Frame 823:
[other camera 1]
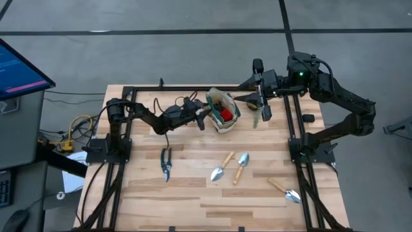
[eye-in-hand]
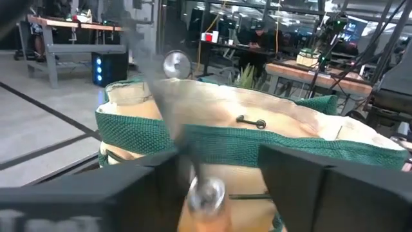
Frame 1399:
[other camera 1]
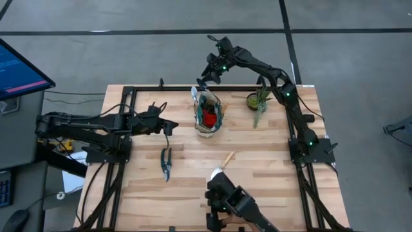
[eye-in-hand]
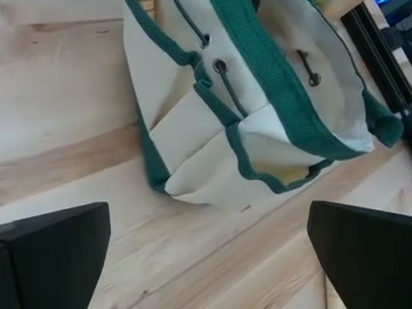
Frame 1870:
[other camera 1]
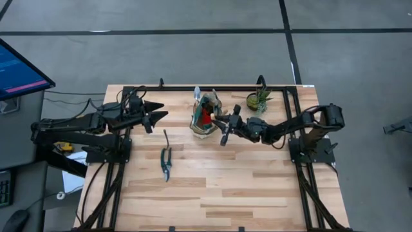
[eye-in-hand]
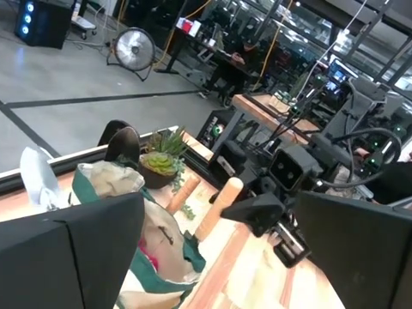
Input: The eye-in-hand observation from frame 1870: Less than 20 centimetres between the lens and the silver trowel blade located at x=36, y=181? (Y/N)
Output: N
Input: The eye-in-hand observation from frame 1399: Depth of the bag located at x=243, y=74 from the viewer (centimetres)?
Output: 22 centimetres
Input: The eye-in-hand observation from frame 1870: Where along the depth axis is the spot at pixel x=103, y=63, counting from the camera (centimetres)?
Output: 351 centimetres
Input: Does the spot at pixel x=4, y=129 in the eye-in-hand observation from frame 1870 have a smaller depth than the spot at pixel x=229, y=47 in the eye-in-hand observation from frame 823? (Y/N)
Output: Y
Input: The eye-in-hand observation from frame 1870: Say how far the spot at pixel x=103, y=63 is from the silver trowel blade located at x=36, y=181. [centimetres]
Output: 359 centimetres
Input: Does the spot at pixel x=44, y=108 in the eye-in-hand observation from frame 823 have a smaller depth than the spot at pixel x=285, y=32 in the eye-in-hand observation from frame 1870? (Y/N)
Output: Y
